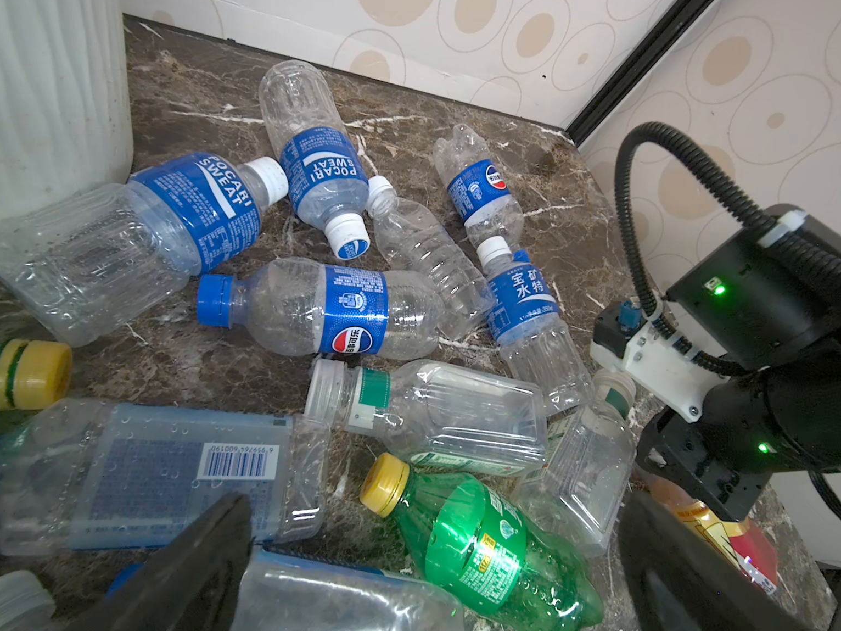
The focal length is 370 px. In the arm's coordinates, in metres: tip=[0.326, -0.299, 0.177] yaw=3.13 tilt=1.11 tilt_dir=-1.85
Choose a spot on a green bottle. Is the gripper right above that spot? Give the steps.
Green bottle: at (512, 569)
Spot straight below the gripper: (296, 546)
Offset right in the picture ~ 0.108 m
Offset up in the picture ~ -0.012 m
Picture right, in the arm's axes = (cos(yaw), sin(yaw)) = (cos(3.13), sin(3.13)) = (-1.000, 0.012)
Picture up, in the arm's axes = (-sin(yaw), cos(yaw)) = (-0.012, -1.000)
Move = offset right * picture right + offset up * picture up = 0.108 * (-1.000, 0.012) + (-0.012) * (-0.012, -1.000) = (-0.108, 0.013) m
Goal = tip + move = (0.326, -0.299) + (-0.108, 0.013) = (0.218, -0.286) m
Distance to move = sqrt((-0.108)**2 + 0.013**2) = 0.109 m
Lined up (within 0.02 m)? 0.109 >= 0.02, so no
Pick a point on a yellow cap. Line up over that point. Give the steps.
Yellow cap: at (388, 475)
Spot straight below the gripper: (296, 546)
Offset right in the picture ~ 0.037 m
Offset up in the picture ~ 0.031 m
Picture right, in the arm's axes = (cos(yaw), sin(yaw)) = (cos(3.13), sin(3.13)) = (-1.000, 0.012)
Picture up, in the arm's axes = (-sin(yaw), cos(yaw)) = (-0.012, -1.000)
Move = offset right * picture right + offset up * picture up = 0.037 * (-1.000, 0.012) + 0.031 * (-0.012, -1.000) = (-0.037, -0.031) m
Goal = tip + move = (0.326, -0.299) + (-0.037, -0.031) = (0.289, -0.330) m
Distance to move = sqrt((-0.037)**2 + (-0.031)**2) = 0.048 m
Lined up to begin with (within 0.02 m)? 0.048 >= 0.02, so no
